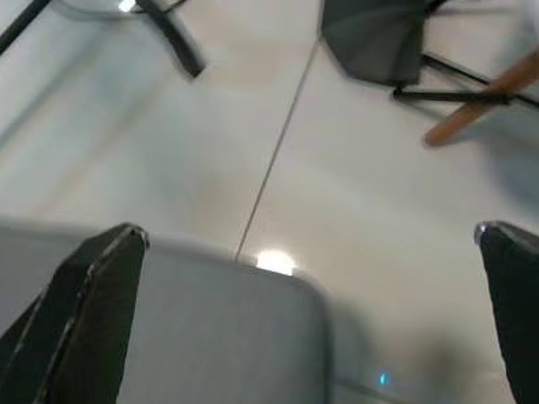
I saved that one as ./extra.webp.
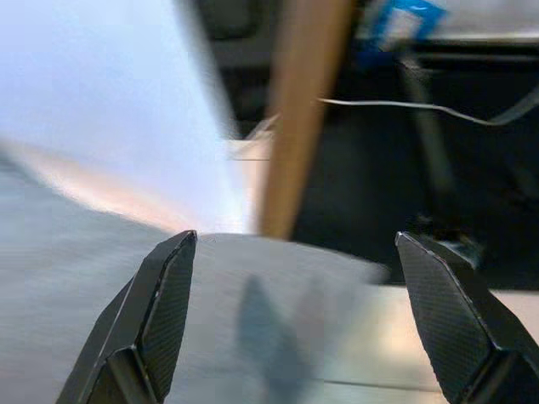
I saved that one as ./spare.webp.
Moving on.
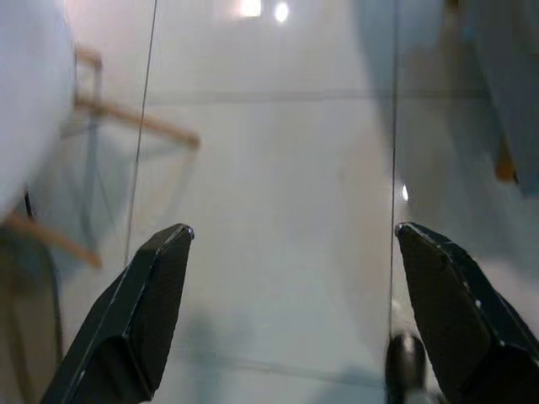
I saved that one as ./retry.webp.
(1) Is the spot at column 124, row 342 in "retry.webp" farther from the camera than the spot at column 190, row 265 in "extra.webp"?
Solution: no
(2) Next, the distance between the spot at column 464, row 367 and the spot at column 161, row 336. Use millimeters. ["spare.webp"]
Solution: 67
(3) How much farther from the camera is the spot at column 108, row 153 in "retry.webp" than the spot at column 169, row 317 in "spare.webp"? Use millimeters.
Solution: 796
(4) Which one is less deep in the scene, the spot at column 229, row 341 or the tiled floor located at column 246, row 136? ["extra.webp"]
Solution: spot at column 229, row 341
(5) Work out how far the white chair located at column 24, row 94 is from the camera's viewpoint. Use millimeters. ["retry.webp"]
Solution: 393
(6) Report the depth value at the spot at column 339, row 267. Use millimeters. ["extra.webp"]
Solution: 765
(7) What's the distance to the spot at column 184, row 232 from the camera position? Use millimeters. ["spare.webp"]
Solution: 108
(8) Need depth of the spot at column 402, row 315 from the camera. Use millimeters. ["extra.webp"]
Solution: 740
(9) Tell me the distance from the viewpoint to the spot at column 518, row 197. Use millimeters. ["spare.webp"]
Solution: 820
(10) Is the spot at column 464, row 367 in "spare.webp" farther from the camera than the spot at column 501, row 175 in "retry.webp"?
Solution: no
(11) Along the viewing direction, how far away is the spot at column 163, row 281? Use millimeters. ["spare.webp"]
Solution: 82
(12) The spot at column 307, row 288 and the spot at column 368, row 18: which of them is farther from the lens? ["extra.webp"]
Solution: spot at column 368, row 18
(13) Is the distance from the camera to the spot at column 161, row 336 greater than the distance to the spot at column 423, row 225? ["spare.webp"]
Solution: no
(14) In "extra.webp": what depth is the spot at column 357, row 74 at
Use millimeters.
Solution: 805
